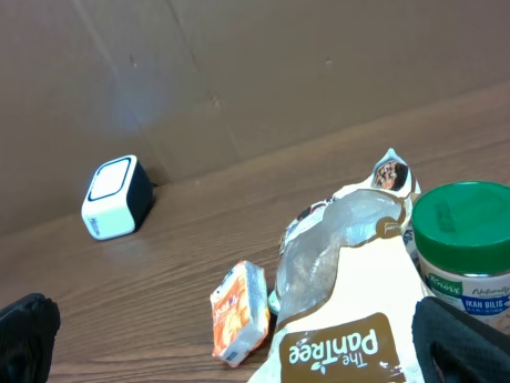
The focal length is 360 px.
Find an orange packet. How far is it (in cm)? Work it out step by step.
Position in the image: (238, 298)
Edges: (238, 263), (242, 360)
Size in the image = √((242 - 238)² + (360 - 263)²) = 97 px
True size ≈ 8.0 cm
Depth = focal length · true size / size in the image = 360 · 8.0 / 97 = 29.7 cm
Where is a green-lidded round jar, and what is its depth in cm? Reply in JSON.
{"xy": [472, 215], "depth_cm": 22.1}
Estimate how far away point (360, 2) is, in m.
0.50
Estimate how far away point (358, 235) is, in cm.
24.3
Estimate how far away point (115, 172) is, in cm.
61.1
